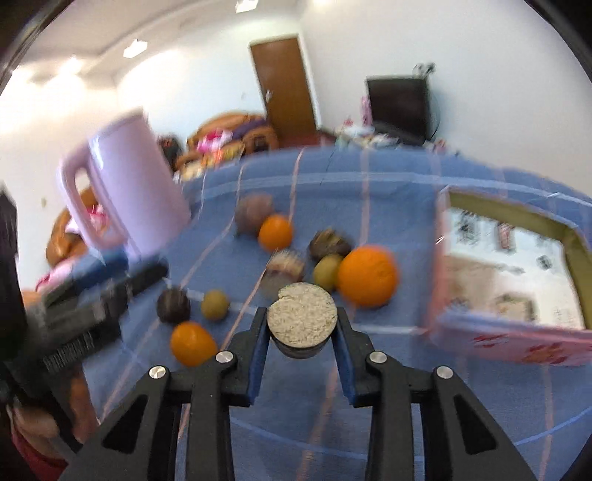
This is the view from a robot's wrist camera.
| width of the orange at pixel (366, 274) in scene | 1.8 inches |
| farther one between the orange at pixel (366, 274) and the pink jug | the pink jug |
